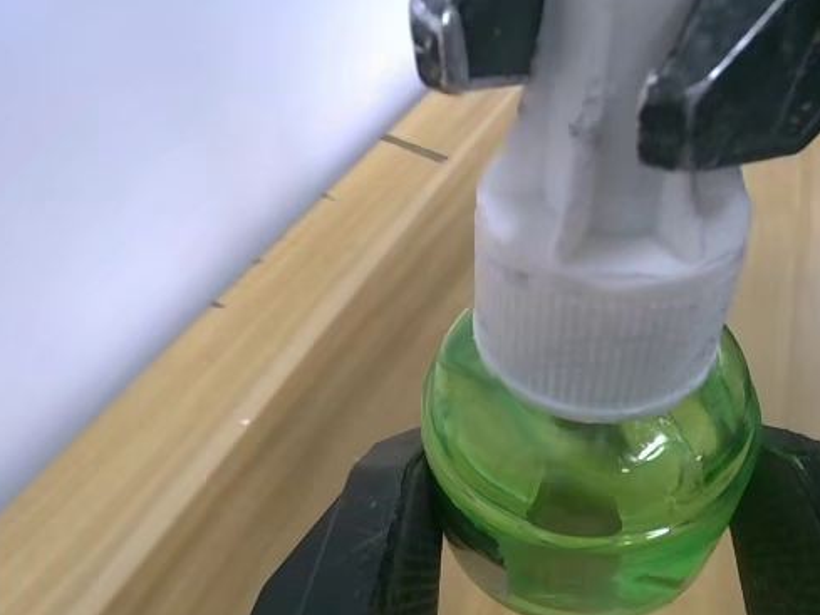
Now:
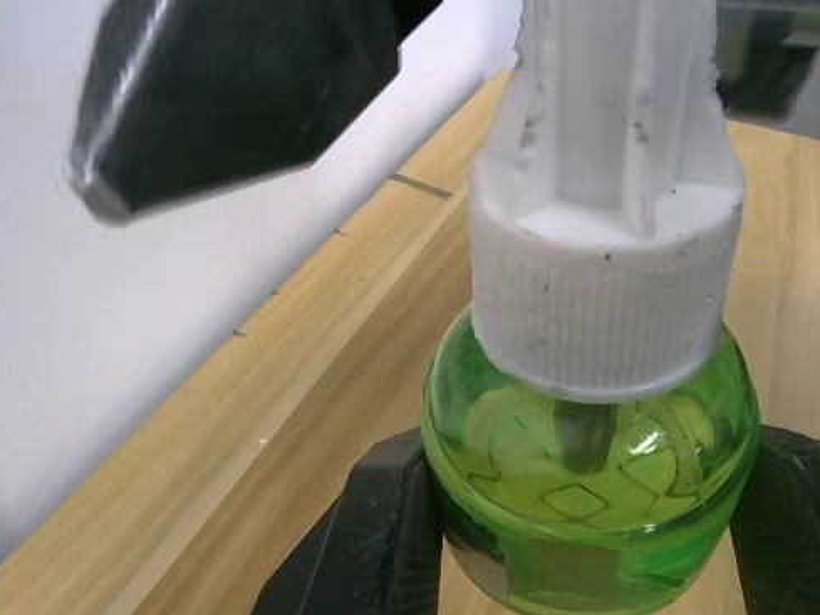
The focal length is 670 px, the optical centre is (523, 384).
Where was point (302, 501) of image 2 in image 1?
[288, 489]
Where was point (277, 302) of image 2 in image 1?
[260, 271]
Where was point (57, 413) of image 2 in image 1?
[15, 391]
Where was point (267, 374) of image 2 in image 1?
[249, 349]
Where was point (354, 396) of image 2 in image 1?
[344, 373]
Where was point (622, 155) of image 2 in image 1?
moved
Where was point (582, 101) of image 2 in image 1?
moved
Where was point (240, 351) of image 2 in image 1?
[220, 324]
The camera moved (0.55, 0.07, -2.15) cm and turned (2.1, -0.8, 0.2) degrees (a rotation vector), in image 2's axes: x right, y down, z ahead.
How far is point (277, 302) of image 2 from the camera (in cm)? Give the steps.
In image 1: (260, 271)
Lens distortion: small
With the camera's turn undone = (260, 271) rotated by (-2.1, 0.8, -0.2) degrees = (272, 298)
Disparity in x = 272 − 277 = -5 px, too small to triangulate
Depth ≈ 33.4 cm
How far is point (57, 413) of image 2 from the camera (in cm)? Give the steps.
In image 1: (15, 391)
Lens distortion: small
With the camera's turn undone = (15, 391) rotated by (-2.1, 0.8, -0.2) degrees = (29, 417)
Disparity in x = 29 − 57 = -28 px
Pixels from centre = 29 − 523 = -494 px
Depth = (focal length × move right − pixels from centre × move ahead) ÷ disparity = (670 × 0.55 − (-494) × (-2.15)) ÷ (-28) = (368.5 − 1062.1) ÷ (-28) = -693.6 ÷ (-28) = 24.8 cm
